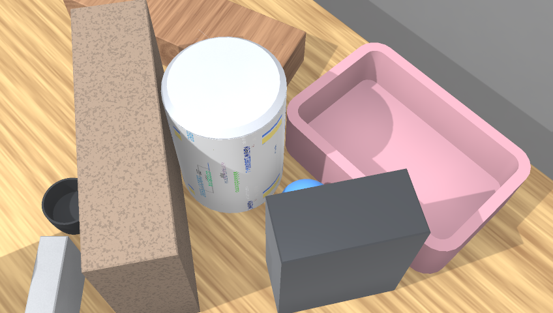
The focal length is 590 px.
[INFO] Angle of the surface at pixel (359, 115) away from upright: 90 degrees
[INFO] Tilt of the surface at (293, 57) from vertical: 1 degree
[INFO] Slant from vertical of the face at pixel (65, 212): 90 degrees
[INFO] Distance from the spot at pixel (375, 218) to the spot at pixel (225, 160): 3.8 inches
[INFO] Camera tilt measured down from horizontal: 61 degrees
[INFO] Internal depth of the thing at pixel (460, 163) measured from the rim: 1.4 inches
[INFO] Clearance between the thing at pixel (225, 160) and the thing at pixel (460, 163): 0.3 inches
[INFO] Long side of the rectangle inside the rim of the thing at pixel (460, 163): 5.3 inches
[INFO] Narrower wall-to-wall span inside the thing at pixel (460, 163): 3.4 inches
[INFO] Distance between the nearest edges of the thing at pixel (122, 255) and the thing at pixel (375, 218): 1.9 inches
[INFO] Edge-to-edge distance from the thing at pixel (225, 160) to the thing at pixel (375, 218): 1.5 inches
